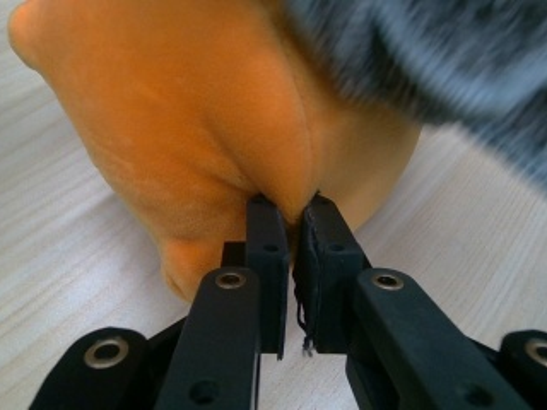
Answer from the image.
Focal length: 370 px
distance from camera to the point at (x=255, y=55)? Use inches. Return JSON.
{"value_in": 3.1}
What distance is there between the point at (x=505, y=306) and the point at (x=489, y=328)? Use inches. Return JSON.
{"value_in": 0.6}
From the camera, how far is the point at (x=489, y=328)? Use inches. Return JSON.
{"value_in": 6.4}
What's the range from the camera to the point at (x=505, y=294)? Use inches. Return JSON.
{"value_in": 6.8}
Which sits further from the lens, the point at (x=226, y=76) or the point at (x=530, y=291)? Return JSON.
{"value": "point at (x=530, y=291)"}
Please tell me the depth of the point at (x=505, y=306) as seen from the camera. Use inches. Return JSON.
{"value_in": 6.6}
